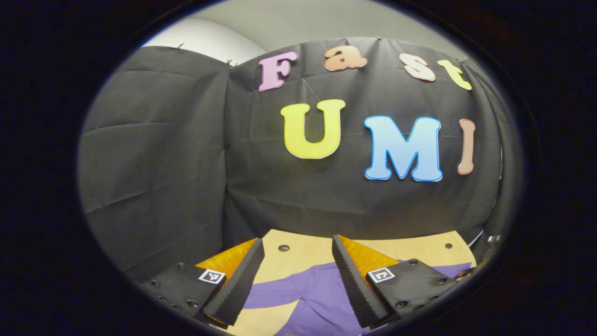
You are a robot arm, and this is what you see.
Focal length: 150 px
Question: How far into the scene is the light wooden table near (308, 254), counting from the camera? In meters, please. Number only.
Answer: 0.642

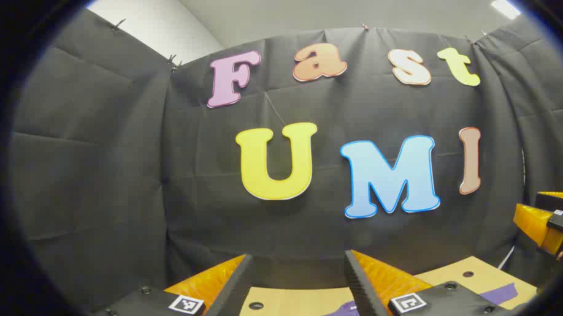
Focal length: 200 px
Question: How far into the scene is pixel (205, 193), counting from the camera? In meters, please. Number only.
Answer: 0.900

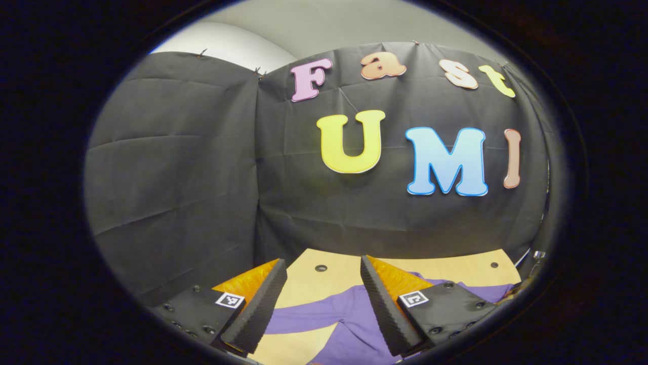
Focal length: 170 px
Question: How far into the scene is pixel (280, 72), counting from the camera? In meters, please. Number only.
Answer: 0.956

